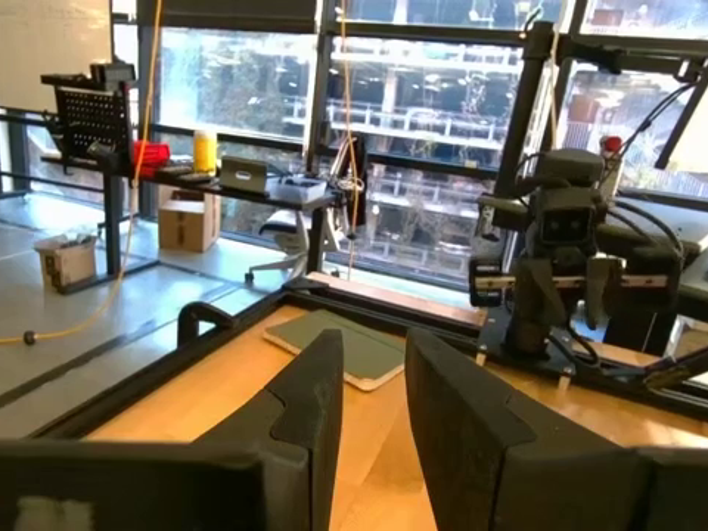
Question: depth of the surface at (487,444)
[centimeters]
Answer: About 6.2 cm.

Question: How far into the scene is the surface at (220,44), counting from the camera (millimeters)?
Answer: About 3379 mm.

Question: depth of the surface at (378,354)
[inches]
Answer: About 25.4 in.

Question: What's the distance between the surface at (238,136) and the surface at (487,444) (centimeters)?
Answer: About 369.6 cm.

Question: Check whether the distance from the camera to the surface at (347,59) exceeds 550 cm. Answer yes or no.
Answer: No.

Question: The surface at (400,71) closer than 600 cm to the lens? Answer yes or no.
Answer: Yes.

